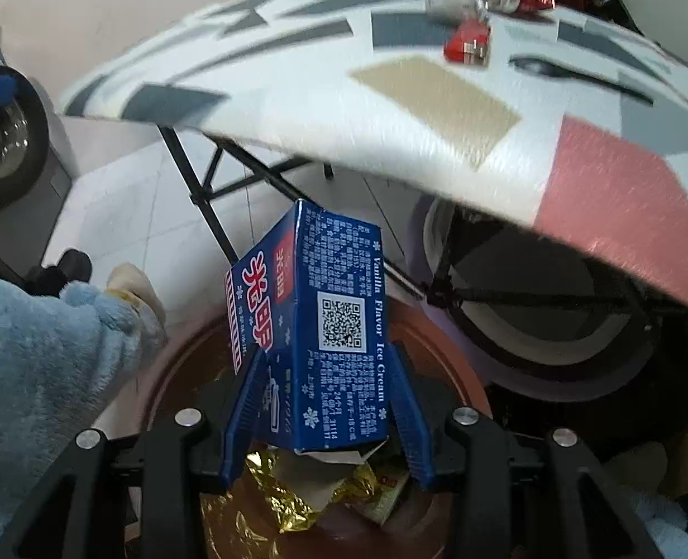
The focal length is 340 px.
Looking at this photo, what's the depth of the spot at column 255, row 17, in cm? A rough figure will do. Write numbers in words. Twenty-eight centimetres.
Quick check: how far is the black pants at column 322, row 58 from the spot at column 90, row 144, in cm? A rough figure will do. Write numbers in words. Not in view.
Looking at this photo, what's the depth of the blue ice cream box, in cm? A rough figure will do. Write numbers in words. Eleven centimetres.
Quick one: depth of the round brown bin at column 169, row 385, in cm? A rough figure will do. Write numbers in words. Twenty-four centimetres.
